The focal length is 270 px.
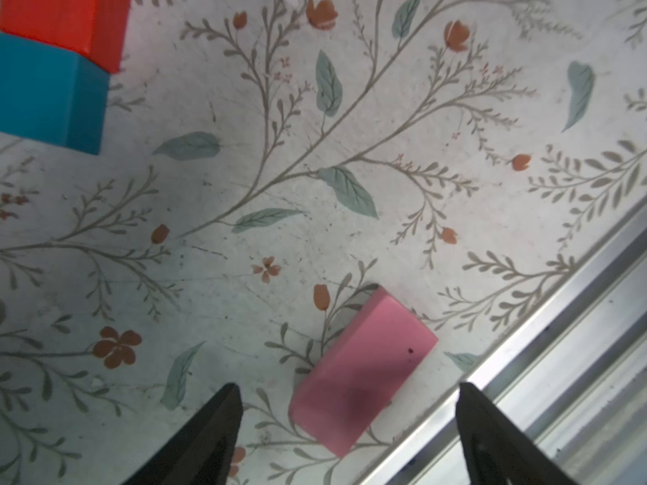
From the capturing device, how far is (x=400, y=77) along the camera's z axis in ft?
0.362

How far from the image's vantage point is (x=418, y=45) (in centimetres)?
10.9

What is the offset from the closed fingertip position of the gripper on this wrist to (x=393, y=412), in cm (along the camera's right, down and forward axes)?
(2.3, 2.2, 2.6)

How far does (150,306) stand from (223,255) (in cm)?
3.5

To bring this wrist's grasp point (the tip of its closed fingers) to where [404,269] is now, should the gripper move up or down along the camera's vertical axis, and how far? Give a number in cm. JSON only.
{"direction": "up", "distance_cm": 3.9}

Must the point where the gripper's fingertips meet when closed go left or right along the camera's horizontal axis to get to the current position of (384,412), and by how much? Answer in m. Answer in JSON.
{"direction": "right", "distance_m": 0.019}

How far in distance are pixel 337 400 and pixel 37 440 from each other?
0.415 feet

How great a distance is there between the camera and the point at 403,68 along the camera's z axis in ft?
0.362

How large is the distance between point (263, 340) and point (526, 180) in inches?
5.22

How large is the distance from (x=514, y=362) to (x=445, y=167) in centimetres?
9.0

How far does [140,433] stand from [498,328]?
0.532ft

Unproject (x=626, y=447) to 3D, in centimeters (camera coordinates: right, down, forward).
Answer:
(14.6, 9.3, 11.8)

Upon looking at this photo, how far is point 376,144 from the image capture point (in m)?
0.113

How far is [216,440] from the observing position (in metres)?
0.081

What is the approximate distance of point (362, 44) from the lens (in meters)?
0.110

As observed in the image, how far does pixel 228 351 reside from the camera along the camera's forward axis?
4.71 inches

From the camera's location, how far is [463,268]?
4.56 inches

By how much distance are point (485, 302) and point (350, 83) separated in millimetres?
107

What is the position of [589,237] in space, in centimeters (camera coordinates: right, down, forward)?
(12.2, -0.2, 11.4)

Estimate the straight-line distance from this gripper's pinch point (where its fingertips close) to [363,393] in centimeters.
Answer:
1.3

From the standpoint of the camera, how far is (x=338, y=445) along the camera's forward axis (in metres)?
0.106

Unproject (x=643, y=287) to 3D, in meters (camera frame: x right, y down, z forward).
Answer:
(0.152, 0.020, 0.115)
